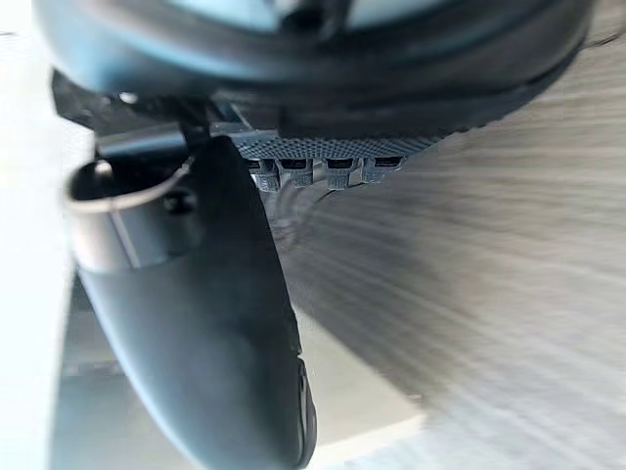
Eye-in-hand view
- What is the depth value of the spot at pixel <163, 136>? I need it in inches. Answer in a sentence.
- Along the camera's viewing axis, the spot at pixel <163, 136> is 1.9 inches out.
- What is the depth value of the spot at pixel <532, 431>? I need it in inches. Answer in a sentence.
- Along the camera's viewing axis, the spot at pixel <532, 431> is 21.9 inches out.
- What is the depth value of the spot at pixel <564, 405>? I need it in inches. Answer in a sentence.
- Along the camera's viewing axis, the spot at pixel <564, 405> is 20.7 inches out.
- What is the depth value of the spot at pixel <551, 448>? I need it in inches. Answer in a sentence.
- Along the camera's viewing axis, the spot at pixel <551, 448> is 20.8 inches out.
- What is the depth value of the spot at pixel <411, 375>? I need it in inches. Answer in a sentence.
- Along the camera's viewing axis, the spot at pixel <411, 375> is 30.9 inches out.
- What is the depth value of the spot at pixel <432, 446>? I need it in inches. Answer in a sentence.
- Along the camera's viewing axis, the spot at pixel <432, 446> is 27.9 inches out.
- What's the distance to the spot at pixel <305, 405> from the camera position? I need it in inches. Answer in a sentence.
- In this image, the depth of the spot at pixel <305, 405> is roughly 2.9 inches.
